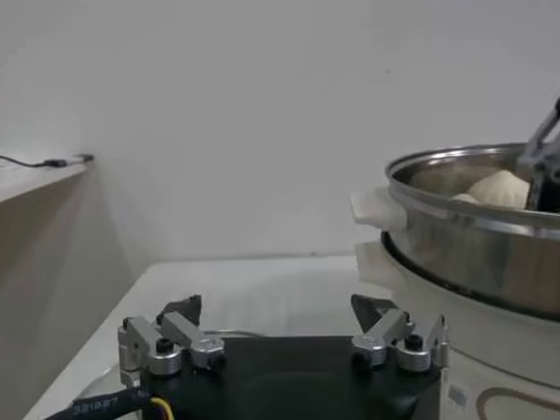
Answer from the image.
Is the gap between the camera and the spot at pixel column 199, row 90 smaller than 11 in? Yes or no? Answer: no
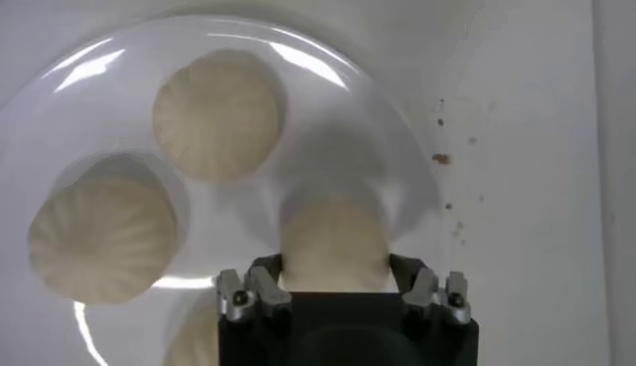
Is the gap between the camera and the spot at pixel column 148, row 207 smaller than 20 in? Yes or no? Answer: yes
